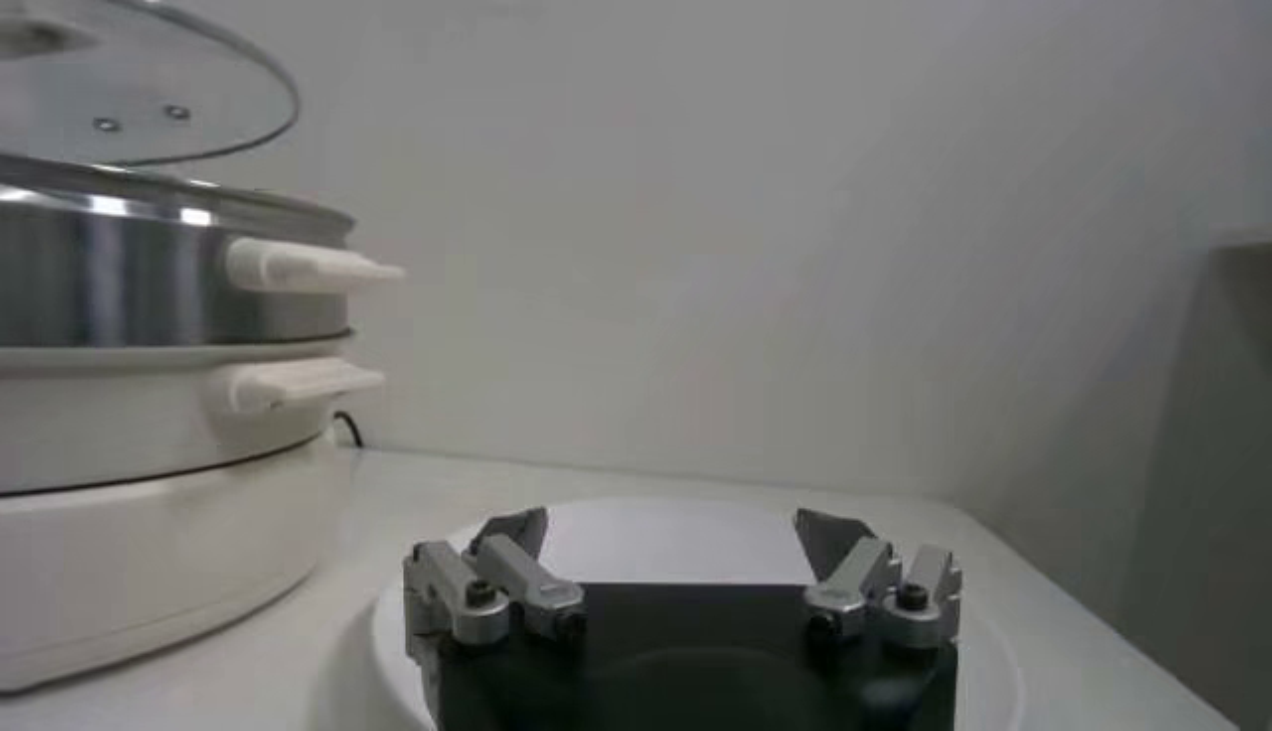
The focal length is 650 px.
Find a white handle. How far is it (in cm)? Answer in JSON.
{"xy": [267, 265], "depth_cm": 29.4}
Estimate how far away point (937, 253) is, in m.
0.655
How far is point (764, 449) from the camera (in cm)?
68.9
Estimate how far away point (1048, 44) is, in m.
0.621
